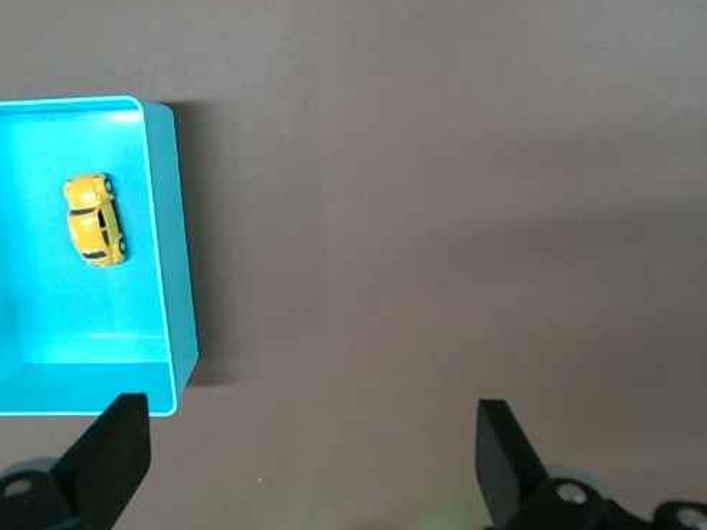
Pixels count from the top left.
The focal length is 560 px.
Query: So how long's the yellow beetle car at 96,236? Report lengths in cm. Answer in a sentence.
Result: A ruler laid along the yellow beetle car at 96,236 would read about 10 cm.
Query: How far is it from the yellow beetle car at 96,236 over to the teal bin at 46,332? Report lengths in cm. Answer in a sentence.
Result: The straight-line distance between the yellow beetle car at 96,236 and the teal bin at 46,332 is 16 cm.
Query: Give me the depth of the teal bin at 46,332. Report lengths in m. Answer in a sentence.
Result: Along the camera's viewing axis, the teal bin at 46,332 is 0.67 m out.
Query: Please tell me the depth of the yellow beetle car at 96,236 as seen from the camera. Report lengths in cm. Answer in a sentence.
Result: The yellow beetle car at 96,236 is at a depth of 60 cm.
